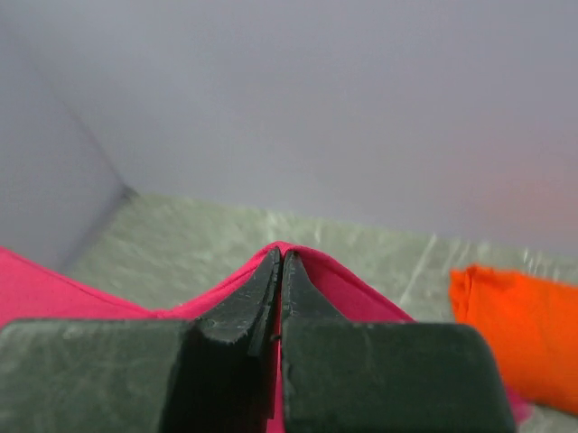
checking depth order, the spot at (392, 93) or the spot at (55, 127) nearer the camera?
the spot at (392, 93)
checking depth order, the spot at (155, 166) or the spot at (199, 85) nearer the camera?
the spot at (199, 85)
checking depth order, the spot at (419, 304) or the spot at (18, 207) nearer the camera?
the spot at (419, 304)
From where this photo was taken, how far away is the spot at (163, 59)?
61.2 cm
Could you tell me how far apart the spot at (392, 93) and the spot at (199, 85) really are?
33.7 cm
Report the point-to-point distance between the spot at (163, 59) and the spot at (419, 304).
62.4 cm
